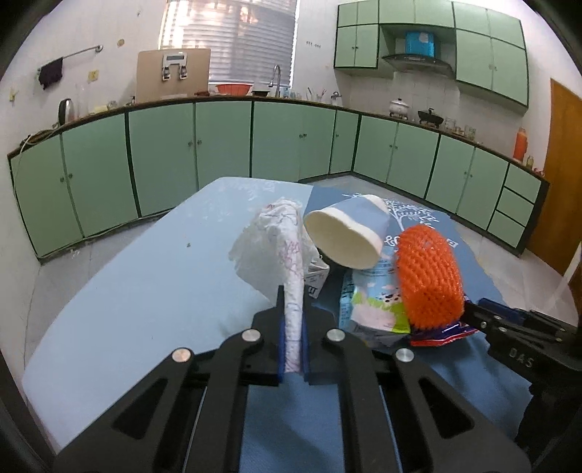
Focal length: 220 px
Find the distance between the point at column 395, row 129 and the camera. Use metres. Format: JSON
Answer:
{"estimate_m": 1.94}
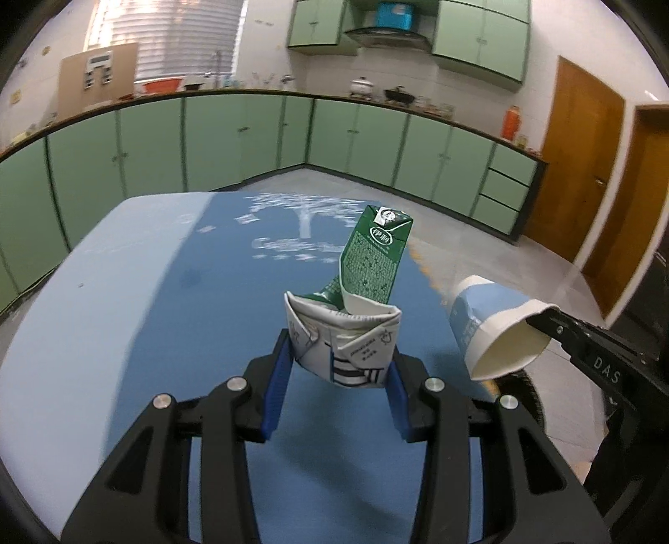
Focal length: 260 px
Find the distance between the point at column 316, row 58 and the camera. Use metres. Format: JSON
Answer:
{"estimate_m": 2.25}
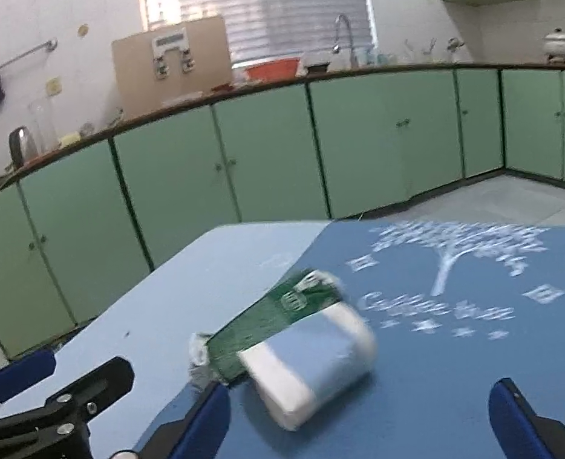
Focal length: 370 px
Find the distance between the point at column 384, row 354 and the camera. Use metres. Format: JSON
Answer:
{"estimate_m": 0.25}
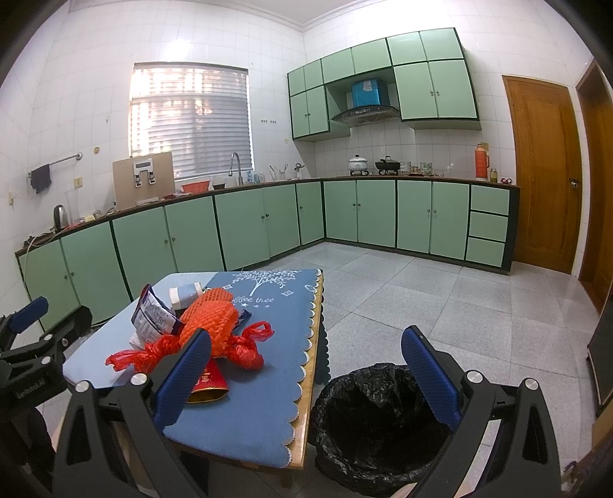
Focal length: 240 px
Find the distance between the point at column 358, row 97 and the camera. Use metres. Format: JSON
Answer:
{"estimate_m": 2.23}
